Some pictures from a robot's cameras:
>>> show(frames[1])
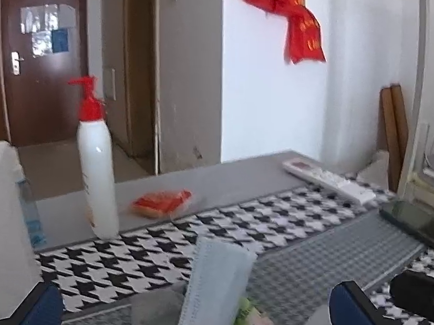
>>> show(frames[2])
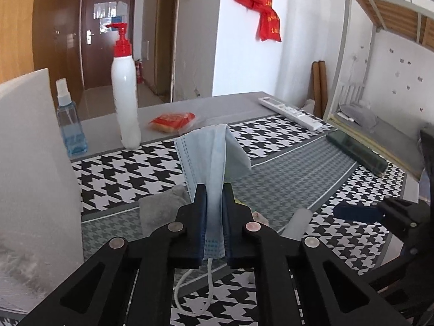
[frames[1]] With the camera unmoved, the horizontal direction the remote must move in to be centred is left.
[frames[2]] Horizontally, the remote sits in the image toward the right.
